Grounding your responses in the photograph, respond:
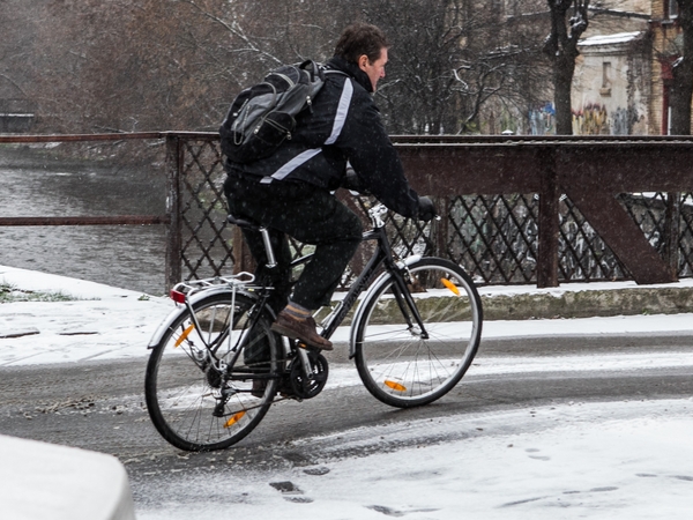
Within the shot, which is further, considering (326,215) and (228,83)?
(228,83)

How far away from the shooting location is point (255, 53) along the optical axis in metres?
61.3

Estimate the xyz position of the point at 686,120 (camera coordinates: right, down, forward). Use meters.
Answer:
(7.59, -3.10, 54.54)

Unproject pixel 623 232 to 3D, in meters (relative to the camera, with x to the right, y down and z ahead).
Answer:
(2.01, -0.20, 17.79)

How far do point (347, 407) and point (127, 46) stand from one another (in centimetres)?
6281

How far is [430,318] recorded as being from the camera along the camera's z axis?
11.2 meters

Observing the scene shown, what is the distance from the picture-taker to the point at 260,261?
10.4 metres

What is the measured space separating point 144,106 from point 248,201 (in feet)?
206

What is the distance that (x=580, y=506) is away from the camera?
27.5ft

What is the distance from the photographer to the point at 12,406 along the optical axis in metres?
11.9

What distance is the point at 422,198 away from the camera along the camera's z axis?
11007 mm

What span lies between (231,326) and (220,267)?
770cm

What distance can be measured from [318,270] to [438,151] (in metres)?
6.75

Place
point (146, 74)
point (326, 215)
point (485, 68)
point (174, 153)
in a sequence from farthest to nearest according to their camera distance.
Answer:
point (146, 74)
point (485, 68)
point (174, 153)
point (326, 215)

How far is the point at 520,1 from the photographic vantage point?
64.9 m

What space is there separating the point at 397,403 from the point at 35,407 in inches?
69.8

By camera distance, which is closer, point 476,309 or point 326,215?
point 326,215

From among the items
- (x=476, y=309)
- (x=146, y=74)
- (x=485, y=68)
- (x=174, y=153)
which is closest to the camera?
(x=476, y=309)

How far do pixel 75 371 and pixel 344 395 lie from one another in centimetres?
204

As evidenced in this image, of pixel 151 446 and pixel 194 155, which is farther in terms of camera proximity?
pixel 194 155

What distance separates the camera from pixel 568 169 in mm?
17355

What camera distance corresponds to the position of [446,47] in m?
58.0

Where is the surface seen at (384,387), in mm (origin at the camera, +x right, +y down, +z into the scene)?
(177, 602, 11539)
